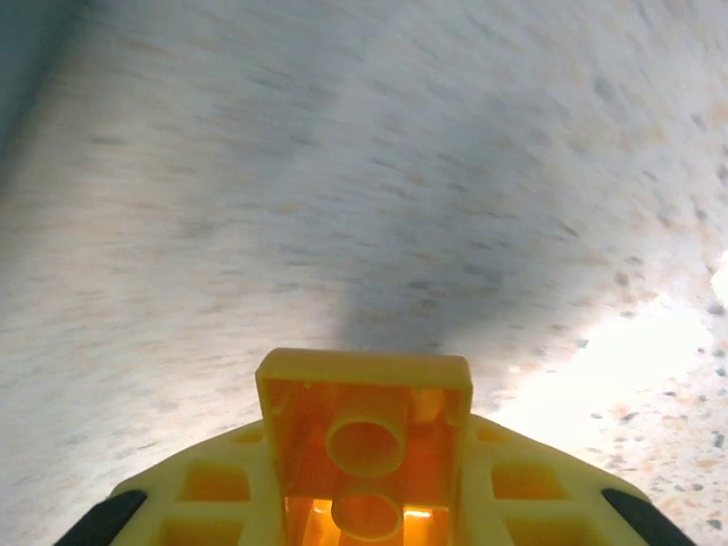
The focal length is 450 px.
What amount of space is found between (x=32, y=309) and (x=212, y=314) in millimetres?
74

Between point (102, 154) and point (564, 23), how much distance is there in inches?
5.03

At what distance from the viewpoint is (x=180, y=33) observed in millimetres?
116

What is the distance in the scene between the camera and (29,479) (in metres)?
0.18

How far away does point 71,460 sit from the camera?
17.1 centimetres

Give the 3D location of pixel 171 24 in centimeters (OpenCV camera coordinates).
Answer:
(-5.1, -6.7, 11.6)

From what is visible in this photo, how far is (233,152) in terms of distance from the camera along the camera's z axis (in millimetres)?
121

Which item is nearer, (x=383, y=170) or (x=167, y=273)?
(x=383, y=170)

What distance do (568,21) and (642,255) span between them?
0.176 ft

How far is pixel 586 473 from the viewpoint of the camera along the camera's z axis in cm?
6.7

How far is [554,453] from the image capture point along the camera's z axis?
0.236ft

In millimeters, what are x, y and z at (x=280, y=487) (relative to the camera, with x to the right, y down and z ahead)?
(-13, 31, 66)

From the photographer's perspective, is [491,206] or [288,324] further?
[288,324]

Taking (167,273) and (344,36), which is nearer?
(344,36)

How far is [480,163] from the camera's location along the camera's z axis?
0.344 ft

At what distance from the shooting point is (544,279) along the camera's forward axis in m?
0.11

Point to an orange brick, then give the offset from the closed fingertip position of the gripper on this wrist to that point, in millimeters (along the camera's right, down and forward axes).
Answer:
(364, 438), offset (-2, -11, -27)

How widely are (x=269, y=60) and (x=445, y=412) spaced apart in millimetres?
95
